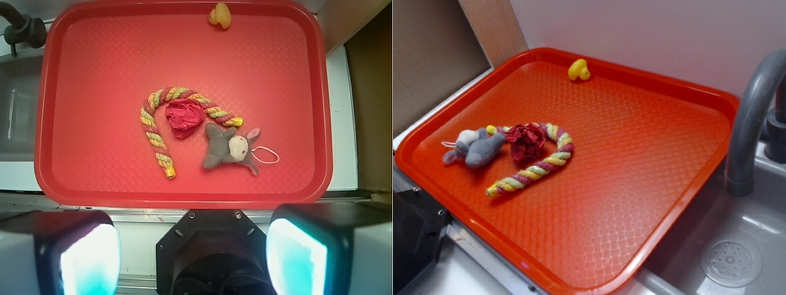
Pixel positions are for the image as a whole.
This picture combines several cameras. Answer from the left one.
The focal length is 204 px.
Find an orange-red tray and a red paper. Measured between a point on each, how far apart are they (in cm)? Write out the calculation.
Orange-red tray: pixel (93, 74), depth ≈ 29.8 cm
Red paper: pixel (185, 118), depth ≈ 25.9 cm
Gap in the image plane ≈ 15.8 cm
Depth gap = 29.8 - 25.9 = 3.9 cm
Total distance = sqrt(gap in the image plane^2 + depth gap^2) = sqrt(15.8^2 + 3.9^2) = 16.3 cm
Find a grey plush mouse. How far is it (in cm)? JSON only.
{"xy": [228, 147], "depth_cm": 26.3}
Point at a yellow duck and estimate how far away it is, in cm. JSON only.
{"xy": [220, 15], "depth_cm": 28.6}
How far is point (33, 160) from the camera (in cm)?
27.5
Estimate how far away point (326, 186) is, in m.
0.273
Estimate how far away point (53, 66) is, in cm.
29.4
